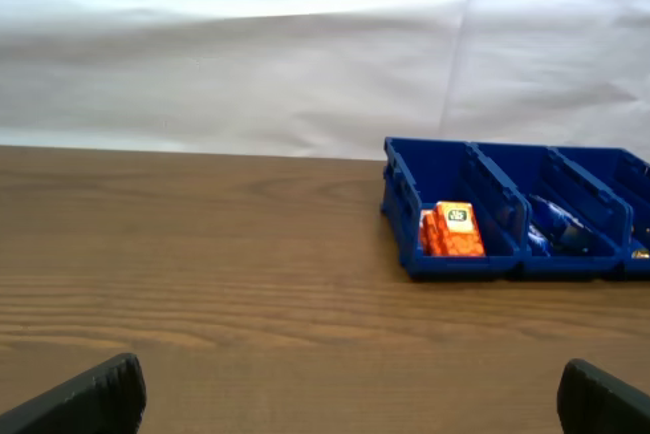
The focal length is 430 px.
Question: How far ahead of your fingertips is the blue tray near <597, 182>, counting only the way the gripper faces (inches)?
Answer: Still 13 inches.

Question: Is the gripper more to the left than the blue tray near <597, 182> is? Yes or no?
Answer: yes

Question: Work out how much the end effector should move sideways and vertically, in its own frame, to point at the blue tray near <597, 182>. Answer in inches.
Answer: It's 9 inches right and 3 inches down.

